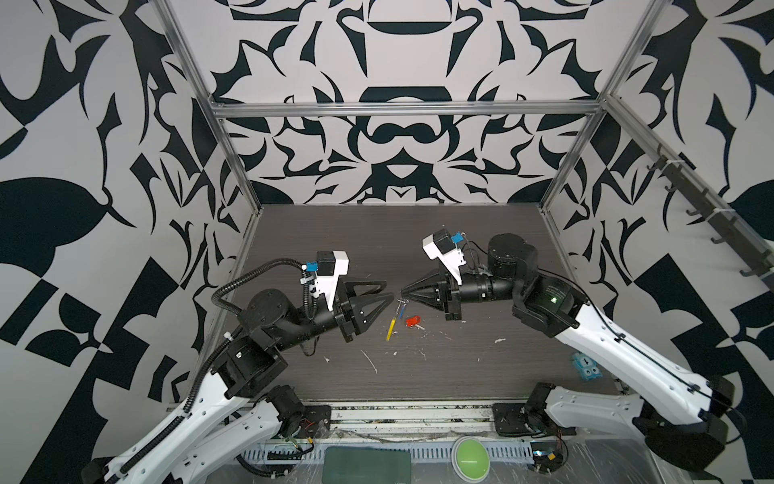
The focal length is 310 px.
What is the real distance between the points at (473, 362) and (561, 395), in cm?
25.4
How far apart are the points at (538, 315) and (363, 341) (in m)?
0.556
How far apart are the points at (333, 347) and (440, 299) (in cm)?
47.1
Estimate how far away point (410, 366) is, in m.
0.854
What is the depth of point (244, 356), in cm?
46.2
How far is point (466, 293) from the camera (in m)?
0.515
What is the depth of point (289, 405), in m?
0.655
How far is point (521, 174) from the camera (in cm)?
117.7
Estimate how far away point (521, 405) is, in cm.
77.1
